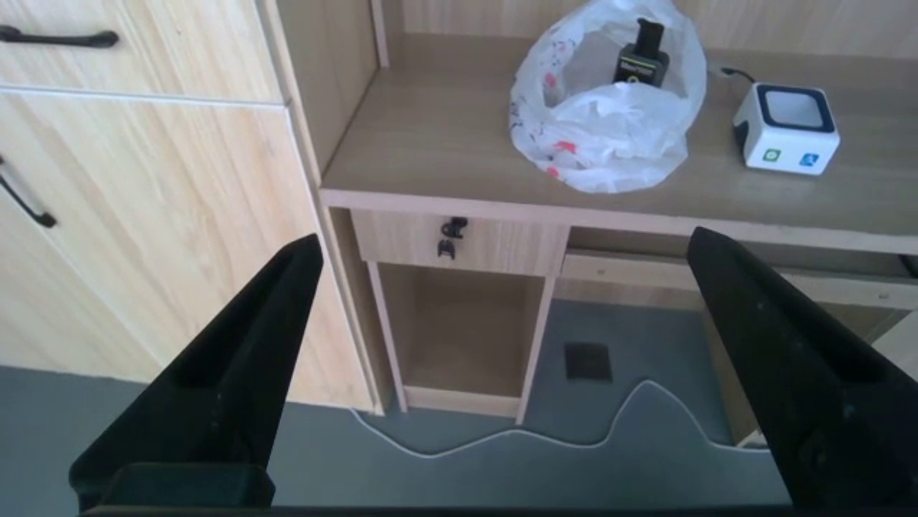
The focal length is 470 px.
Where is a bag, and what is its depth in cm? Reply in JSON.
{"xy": [597, 129], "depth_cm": 48.8}
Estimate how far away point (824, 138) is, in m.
0.544
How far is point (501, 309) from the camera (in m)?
1.050
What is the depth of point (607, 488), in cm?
92.8
